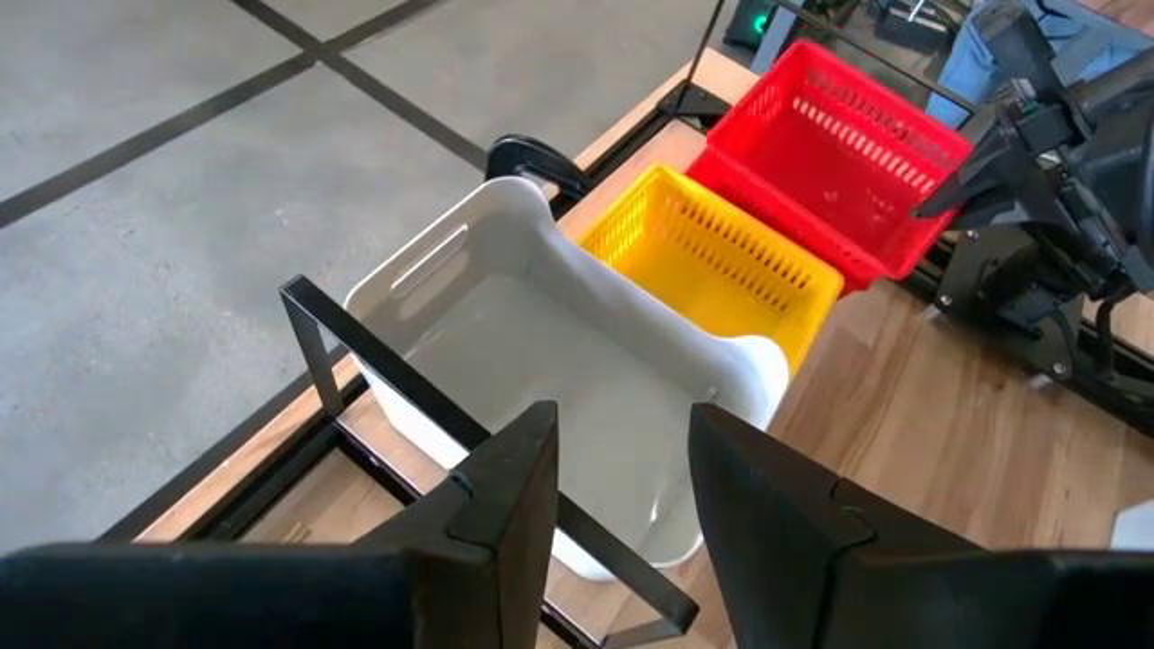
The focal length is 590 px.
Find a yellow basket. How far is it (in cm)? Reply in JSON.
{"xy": [695, 251], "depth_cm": 46.4}
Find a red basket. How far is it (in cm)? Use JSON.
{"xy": [826, 155], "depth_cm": 55.3}
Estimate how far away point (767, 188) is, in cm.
42.4
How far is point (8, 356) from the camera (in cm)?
118.4
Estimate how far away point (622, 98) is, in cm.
196.7
